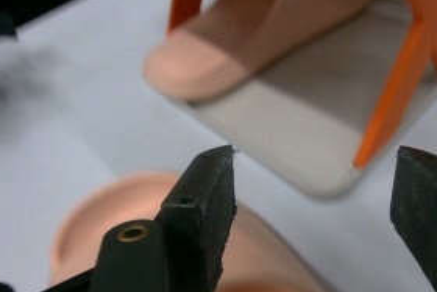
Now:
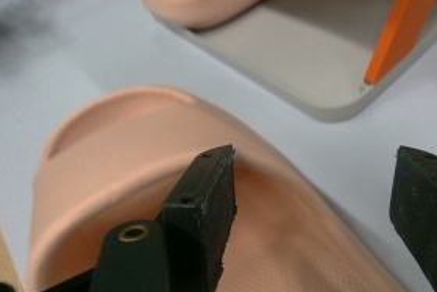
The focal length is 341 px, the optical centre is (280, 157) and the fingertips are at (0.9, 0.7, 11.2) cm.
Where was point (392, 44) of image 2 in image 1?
[382, 124]
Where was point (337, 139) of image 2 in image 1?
[330, 219]
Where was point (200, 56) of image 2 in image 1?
[198, 129]
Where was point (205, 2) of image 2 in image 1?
[202, 79]
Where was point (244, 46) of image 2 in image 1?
[239, 121]
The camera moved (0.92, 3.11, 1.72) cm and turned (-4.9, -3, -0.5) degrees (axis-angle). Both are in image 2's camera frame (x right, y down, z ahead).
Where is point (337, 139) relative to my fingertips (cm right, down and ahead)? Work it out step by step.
Match in image 1: (330, 219)
Lens distortion: small
Without the rotation = (330, 219) rotated by (4.9, 3, 0.5) degrees = (347, 190)
Shift in y = 190 − 139 = 51 px
Pixels from centre = 190 − 157 = 33 px
Depth = (focal length × move down − pixels from centre × move ahead) / shift = (341 × 3.11 − 33 × 1.72) / 51 = (1060.51 − 56.76) / 51 = 1003.75 / 51 = 19.7 cm
Right of the camera = (x − centre x) × depth / focal length = (337 − 280) × 19.7 / 341 = 3.3 cm
Down from the camera = (y − centre y) × depth / focal length = (139 − 157) × 19.7 / 341 = -1.0 cm
Offset = (right, down, depth) − fingertips = (3.3, -1.0, 19.7) − (0.9, 0.7, 11.2) = (2.4, -1.7, 8.5) cm
Between the fingers? no
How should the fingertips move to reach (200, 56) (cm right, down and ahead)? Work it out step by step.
Match in image 1: (198, 129)
Lens distortion: small
Without the rotation = (198, 129) rotated by (4.9, 3, 0.5) degrees = (216, 99)
Shift in y = 99 − 56 = 43 px
Pixels from centre = 99 − 157 = -58 px
Depth = (focal length × move down − pixels from centre × move ahead) / shift = (341 × 3.11 − (-58) × 1.72) / 43 = (1060.51 − (-99.76)) / 43 = 1160.27 / 43 = 27.0 cm
Right of the camera = (x − centre x) × depth / focal length = (200 − 280) × 27.0 / 341 = -6.3 cm
Down from the camera = (y − centre y) × depth / focal length = (56 − 157) × 27.0 / 341 = -8.0 cm
Offset = (right, down, depth) − fingertips = (-6.3, -8.0, 27.0) − (0.9, 0.7, 11.2) = (-7.2, -8.7, 15.8) cm
Between the fingers? no
